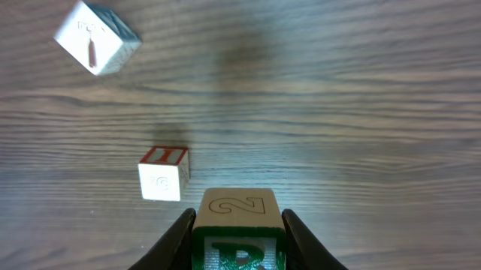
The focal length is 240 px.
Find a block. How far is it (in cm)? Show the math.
Location: (237, 229)
Opposite edges: (192, 229), (284, 229)
Size in pixels = 284 - 192 = 92 px
Actual size ≈ 2.9 cm
Depth = focal length · actual size / size in pixels = 240 · 2.9 / 92 = 7.6 cm
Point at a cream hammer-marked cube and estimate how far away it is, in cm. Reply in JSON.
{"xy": [94, 36], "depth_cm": 14.5}
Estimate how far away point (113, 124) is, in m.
0.197
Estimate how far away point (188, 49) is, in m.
0.174
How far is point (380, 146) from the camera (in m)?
0.192
